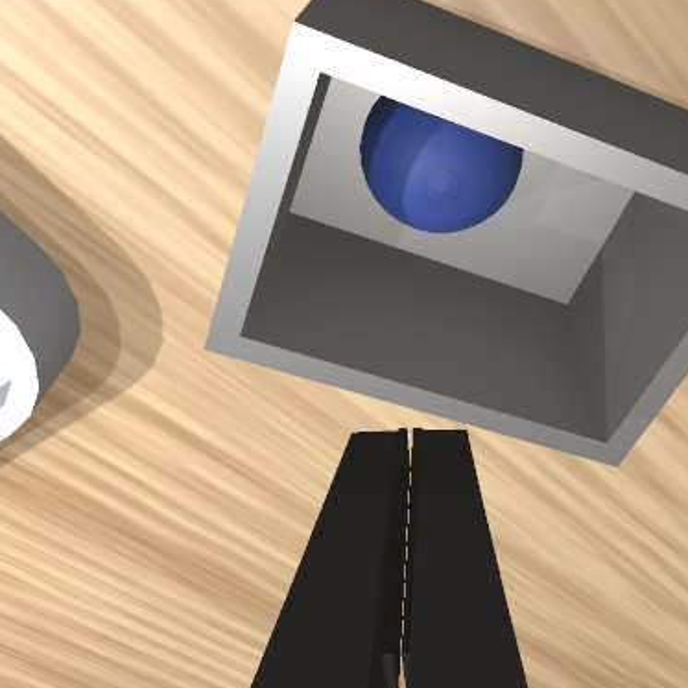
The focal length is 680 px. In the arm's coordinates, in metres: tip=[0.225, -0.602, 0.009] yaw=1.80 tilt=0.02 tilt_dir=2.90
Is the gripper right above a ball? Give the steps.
Ball: at (434, 168)
Spot straight below the gripper: (422, 178)
Offset right in the picture: about 0.003 m
Offset up in the picture: about 0.002 m
Picture right, in the arm's axes = (cos(yaw), sin(yaw)) = (cos(1.80), sin(1.80)) = (-0.227, 0.974)
Picture up, in the arm's axes = (-sin(yaw), cos(yaw)) = (-0.974, -0.227)
Move = offset right * picture right + offset up * picture up = 0.003 * (-0.227, 0.974) + 0.002 * (-0.974, -0.227) = (-0.003, 0.002) m
Target = tip + move = (0.225, -0.602) + (-0.003, 0.002) = (0.222, -0.600) m
Distance to move = sqrt((-0.003)^2 + 0.002^2) = 0.004 m
Lined up (within 0.02 m)? 0.004 < 0.02, so yes
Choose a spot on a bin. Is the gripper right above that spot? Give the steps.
Bin: at (517, 288)
Spot straight below the gripper: (422, 178)
Offset right in the picture: about 0.026 m
Offset up in the picture: about -0.056 m
Picture right, in the arm's axes = (cos(yaw), sin(yaw)) = (cos(1.80), sin(1.80)) = (-0.227, 0.974)
Picture up, in the arm's axes = (-sin(yaw), cos(yaw)) = (-0.974, -0.227)
Move = offset right * picture right + offset up * picture up = 0.026 * (-0.227, 0.974) + (-0.056) * (-0.974, -0.227) = (0.049, 0.038) m
Target = tip + move = (0.225, -0.602) + (0.049, 0.038) = (0.274, -0.564) m
Distance to move = sqrt(0.049^2 + 0.038^2) = 0.062 m
Lined up (within 0.02 m)? 0.062 >= 0.02, so no
